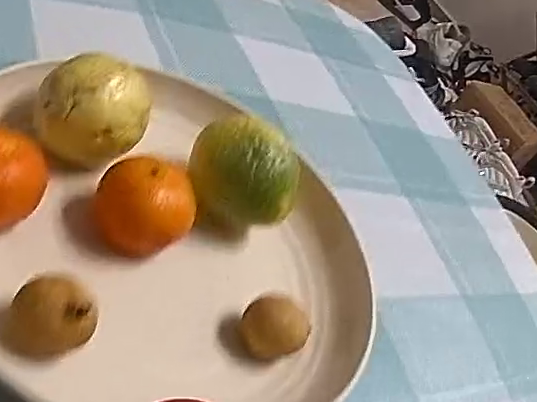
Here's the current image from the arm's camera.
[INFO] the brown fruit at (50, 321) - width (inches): 1.2
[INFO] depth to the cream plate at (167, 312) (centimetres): 24.4
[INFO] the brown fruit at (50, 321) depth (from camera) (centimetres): 19.3
